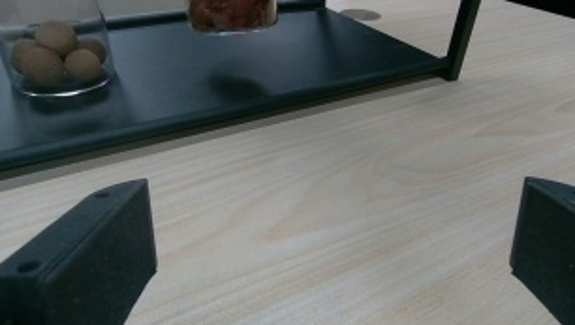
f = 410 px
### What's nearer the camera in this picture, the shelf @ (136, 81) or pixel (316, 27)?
the shelf @ (136, 81)

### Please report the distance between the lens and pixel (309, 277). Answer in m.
0.161 meters

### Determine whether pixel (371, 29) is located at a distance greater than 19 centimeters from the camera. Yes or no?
yes

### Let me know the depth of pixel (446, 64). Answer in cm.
31.8 centimeters

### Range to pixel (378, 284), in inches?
6.2 inches

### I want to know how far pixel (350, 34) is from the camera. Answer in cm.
38.0 centimeters

